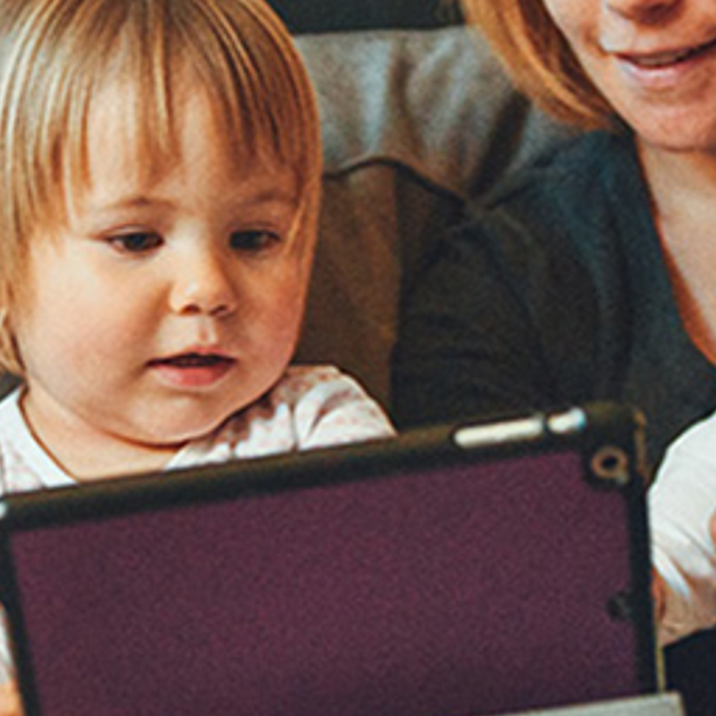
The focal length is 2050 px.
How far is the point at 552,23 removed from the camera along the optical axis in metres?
1.53

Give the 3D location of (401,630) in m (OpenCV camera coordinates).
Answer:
(0.02, 0.11, 0.86)

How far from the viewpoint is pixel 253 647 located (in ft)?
2.79

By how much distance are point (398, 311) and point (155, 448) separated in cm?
27

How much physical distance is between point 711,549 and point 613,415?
0.46m

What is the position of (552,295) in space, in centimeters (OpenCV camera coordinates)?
(13, -4, 141)

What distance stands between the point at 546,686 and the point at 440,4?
3.38 feet

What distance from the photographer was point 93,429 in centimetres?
127

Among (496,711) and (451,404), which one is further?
(451,404)

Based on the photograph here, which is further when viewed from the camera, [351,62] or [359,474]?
[351,62]

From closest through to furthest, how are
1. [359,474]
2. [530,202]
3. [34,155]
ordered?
[359,474] < [34,155] < [530,202]

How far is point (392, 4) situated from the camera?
181 centimetres

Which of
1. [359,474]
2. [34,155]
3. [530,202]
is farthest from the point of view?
[530,202]

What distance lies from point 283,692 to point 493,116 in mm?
804

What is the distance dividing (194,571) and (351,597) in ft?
0.21

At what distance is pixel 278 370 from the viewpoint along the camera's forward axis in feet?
4.08

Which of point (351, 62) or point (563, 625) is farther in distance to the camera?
point (351, 62)

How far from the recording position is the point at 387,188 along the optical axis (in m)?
1.50

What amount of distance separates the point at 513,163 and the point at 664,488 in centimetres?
35

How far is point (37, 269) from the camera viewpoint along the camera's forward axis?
122 centimetres

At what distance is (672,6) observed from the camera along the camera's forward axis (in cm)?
133

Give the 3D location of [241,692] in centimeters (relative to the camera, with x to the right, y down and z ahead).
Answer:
(-5, 14, 86)

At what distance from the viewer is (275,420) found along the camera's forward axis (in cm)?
126
